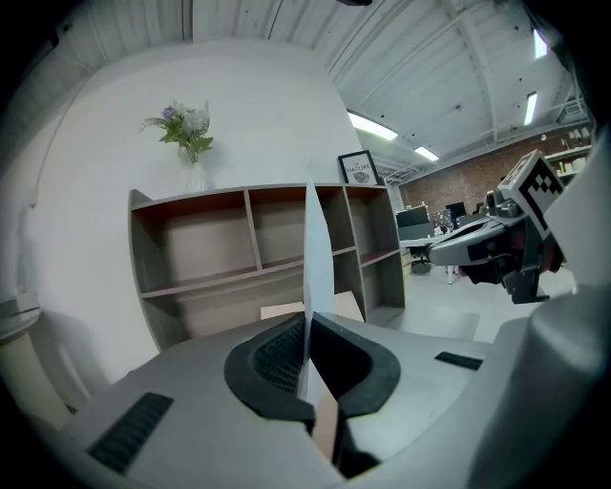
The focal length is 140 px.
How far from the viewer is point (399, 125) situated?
208.1 cm

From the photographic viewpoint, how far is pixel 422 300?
1.55m

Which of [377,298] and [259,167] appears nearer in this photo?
[259,167]

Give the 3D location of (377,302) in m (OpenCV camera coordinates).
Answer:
(0.366, 0.302, 0.656)

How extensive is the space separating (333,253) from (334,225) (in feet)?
0.52

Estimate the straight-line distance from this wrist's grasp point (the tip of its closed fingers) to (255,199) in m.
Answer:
0.39

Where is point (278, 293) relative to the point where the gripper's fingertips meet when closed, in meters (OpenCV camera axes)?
(-0.100, 0.120, 0.360)

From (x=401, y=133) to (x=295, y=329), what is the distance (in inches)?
153.14

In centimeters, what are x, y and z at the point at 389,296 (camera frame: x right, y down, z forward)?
(41.6, 26.5, 62.6)

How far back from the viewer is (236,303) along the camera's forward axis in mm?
414

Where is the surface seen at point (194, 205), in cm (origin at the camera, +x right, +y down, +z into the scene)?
(-30.0, -10.0, 32.6)

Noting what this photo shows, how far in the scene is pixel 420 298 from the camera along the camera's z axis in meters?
1.61

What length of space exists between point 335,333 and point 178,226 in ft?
1.67

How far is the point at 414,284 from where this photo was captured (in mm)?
2114

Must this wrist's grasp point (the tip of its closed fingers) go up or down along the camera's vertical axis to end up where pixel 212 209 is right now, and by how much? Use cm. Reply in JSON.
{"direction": "up", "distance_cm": 15.6}

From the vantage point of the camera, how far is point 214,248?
1.320 feet

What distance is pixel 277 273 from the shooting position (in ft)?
1.53

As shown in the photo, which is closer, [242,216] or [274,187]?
[274,187]

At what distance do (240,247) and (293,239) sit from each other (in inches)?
7.31

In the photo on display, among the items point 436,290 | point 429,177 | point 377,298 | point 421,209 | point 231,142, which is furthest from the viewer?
point 429,177

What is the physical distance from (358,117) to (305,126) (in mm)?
1443

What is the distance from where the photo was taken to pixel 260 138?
0.48 metres

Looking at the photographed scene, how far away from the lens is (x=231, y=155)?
43.7cm

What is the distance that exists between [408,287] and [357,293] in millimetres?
2273

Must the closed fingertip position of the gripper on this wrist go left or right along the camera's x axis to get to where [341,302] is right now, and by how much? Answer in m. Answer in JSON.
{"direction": "right", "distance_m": 0.114}

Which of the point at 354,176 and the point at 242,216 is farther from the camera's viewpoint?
the point at 354,176

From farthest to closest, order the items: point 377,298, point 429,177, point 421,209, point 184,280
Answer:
point 429,177 > point 421,209 > point 377,298 > point 184,280
